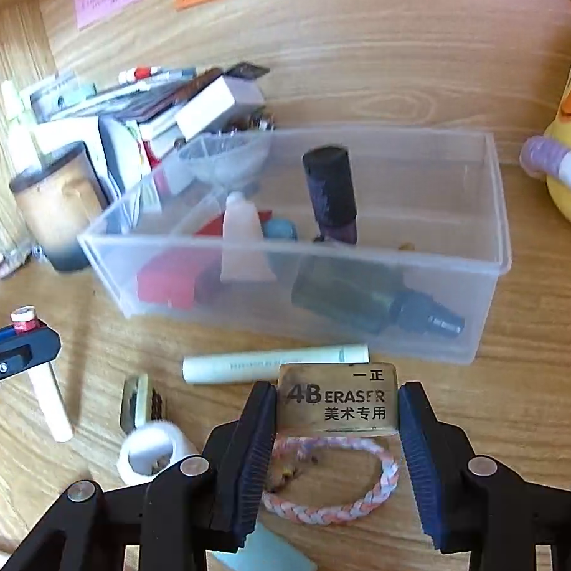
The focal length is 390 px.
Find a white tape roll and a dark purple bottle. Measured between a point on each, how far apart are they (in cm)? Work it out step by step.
White tape roll: at (152, 446), depth ≈ 16.5 cm
Dark purple bottle: at (325, 165), depth ≈ 19.8 cm
Gap across the image ≈ 16.8 cm
Depth gap = 19.8 - 16.5 = 3.3 cm
Total distance = √(gap across the image² + depth gap²) = √(16.8² + 3.3²) = 17.1 cm
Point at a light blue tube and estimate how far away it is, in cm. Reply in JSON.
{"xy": [266, 561], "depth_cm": 12.9}
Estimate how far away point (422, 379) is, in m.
0.200
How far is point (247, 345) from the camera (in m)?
0.235
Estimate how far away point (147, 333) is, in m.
0.255
